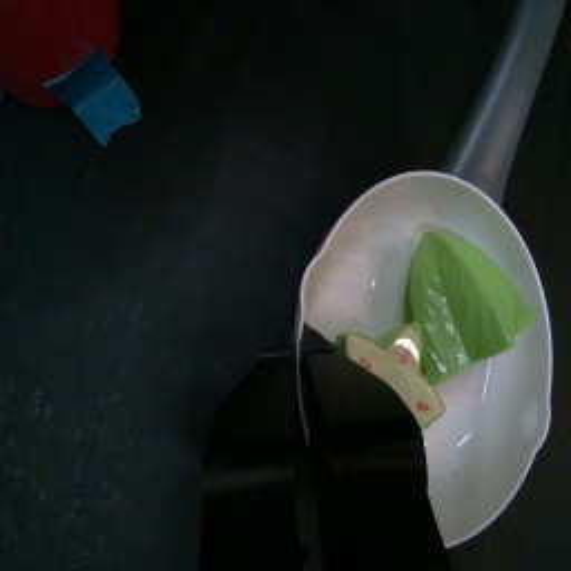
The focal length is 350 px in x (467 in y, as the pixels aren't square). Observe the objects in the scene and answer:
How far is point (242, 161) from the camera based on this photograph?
6.77 inches

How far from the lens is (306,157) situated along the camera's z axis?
17.8 centimetres

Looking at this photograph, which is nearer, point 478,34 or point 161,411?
point 161,411

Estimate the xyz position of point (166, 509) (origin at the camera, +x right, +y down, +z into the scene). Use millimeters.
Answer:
(-56, 77, 161)

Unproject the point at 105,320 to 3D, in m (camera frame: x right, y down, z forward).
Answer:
(-0.082, 0.011, 0.158)

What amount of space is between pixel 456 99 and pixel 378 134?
52 mm

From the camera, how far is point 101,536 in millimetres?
155

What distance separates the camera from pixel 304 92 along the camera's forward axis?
7.06 inches

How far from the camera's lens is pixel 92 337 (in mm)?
157

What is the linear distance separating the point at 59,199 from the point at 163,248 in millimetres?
49

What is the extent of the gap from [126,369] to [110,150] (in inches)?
3.00

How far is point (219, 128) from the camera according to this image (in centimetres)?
17.1

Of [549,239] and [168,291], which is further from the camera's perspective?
[549,239]

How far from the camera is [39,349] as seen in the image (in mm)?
153

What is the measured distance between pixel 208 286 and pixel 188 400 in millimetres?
41

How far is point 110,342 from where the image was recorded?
158mm

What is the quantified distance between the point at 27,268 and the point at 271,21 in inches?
5.73

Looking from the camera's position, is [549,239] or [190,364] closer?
[190,364]

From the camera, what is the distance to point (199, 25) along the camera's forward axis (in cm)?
17.0

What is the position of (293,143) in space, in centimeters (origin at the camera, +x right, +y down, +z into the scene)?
(0.3, -5.5, 17.7)

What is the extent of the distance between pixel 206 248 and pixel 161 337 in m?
0.038
